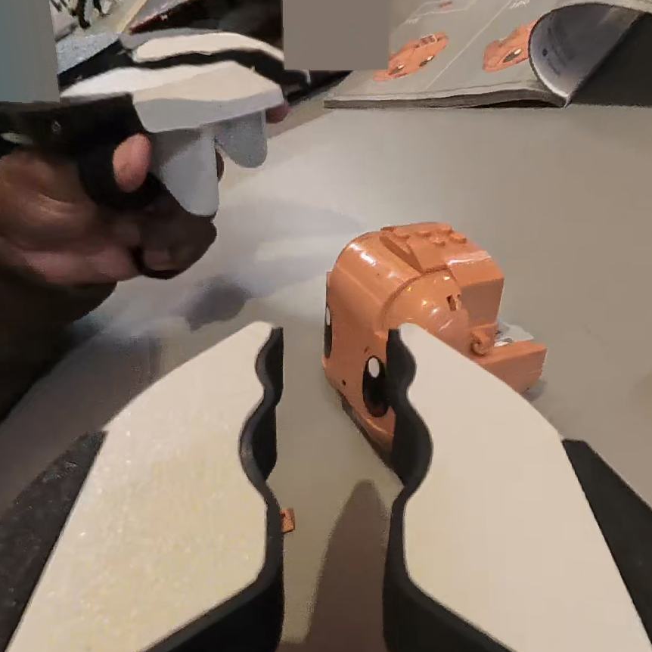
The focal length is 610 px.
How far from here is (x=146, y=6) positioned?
0.619 metres

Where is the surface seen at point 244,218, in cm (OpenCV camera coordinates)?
(-5.1, -6.7, 39.7)

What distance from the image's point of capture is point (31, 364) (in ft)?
1.191

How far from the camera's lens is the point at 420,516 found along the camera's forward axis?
0.079 m

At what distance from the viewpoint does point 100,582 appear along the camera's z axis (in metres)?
0.069

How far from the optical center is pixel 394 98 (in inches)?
15.76

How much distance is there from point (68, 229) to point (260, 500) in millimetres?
246

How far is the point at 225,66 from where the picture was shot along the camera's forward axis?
0.786 ft

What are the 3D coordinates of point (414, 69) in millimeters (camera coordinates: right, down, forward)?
(60, -168, 417)

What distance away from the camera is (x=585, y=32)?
0.318 metres

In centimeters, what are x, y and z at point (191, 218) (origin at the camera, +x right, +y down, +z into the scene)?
(-6.7, -5.2, 31.2)

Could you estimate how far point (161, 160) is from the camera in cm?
26.6

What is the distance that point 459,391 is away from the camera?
10.4 centimetres
